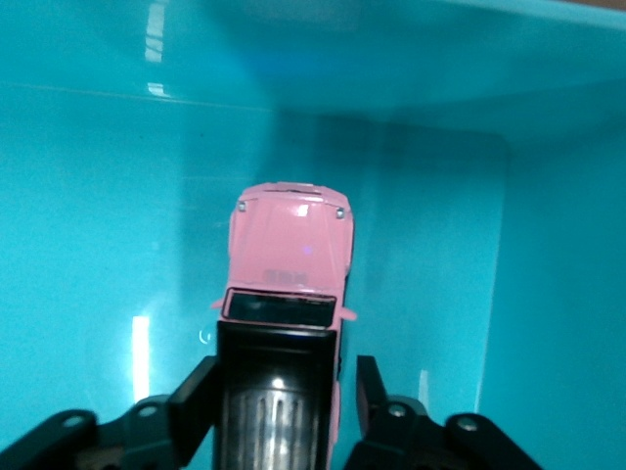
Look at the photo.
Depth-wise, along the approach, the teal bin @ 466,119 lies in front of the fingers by 3 centimetres.
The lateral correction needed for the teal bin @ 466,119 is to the right.
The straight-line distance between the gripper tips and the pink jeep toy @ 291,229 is 7 centimetres.
